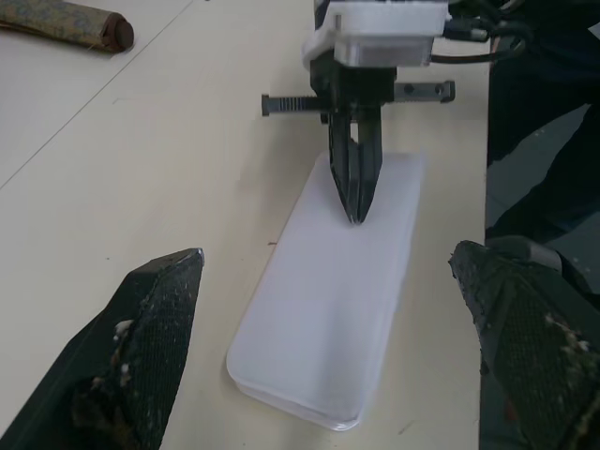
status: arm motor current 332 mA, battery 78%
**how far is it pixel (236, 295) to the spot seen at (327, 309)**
62 mm

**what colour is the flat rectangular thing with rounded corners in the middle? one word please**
white

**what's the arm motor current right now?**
332 mA

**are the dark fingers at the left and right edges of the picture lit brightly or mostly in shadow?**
mostly in shadow

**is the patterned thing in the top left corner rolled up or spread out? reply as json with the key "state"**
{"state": "rolled up"}

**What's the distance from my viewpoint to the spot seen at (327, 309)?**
247 mm

